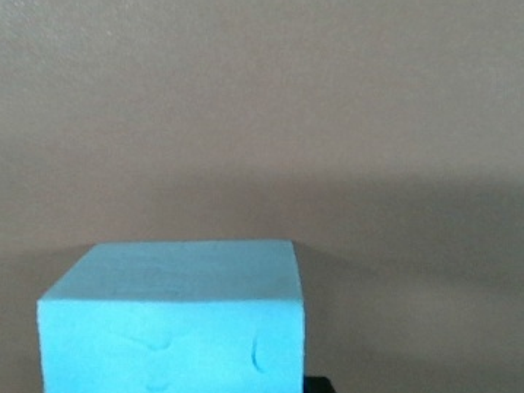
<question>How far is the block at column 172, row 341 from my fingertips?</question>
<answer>4.6 cm away.</answer>
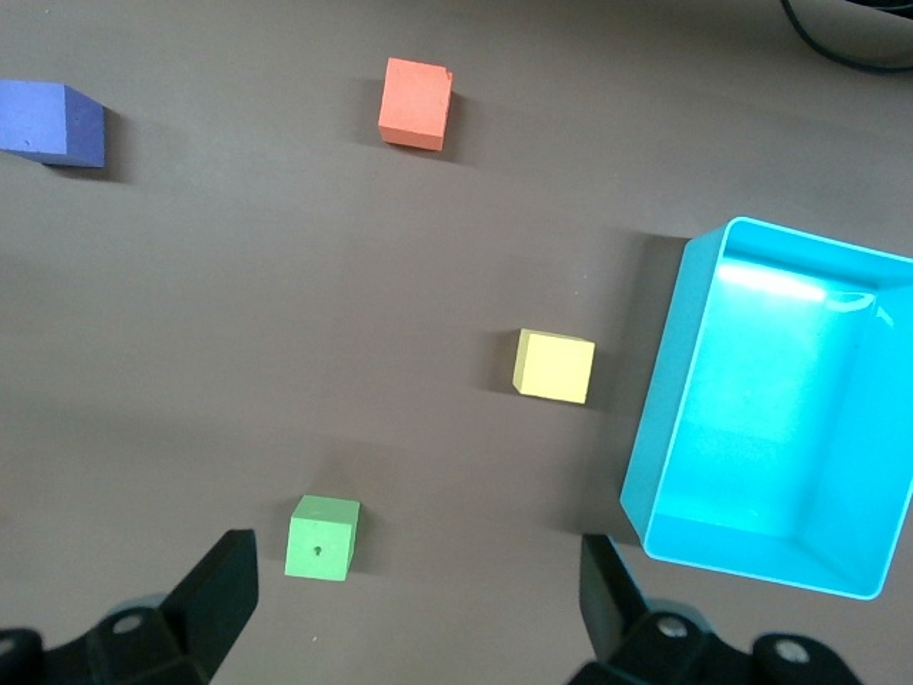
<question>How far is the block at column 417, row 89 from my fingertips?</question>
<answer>44.4 cm away.</answer>
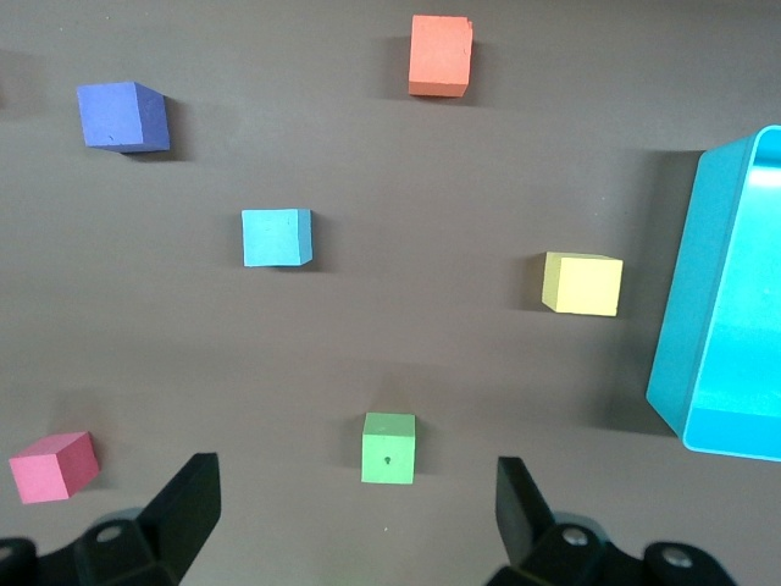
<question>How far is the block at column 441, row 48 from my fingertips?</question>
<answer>42.7 cm away.</answer>
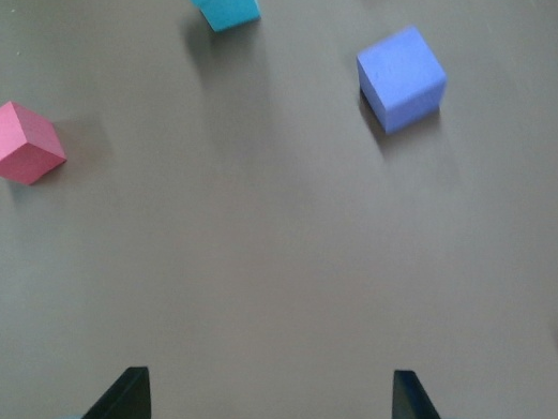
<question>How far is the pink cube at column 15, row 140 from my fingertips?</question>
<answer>44.3 cm away.</answer>
